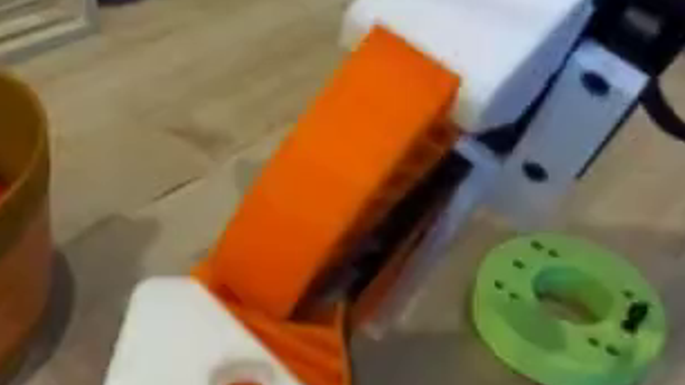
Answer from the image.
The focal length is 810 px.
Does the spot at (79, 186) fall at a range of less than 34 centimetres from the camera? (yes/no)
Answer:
No
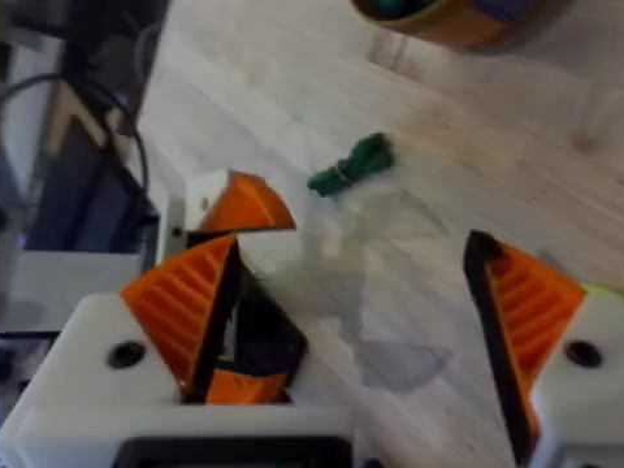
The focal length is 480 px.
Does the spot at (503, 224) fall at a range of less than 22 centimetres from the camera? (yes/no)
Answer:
No
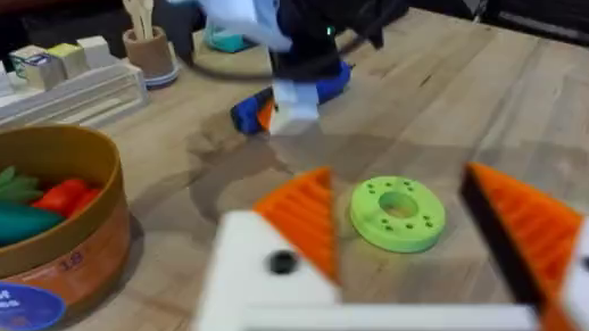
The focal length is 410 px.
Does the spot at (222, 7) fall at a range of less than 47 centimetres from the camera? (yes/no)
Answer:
Yes
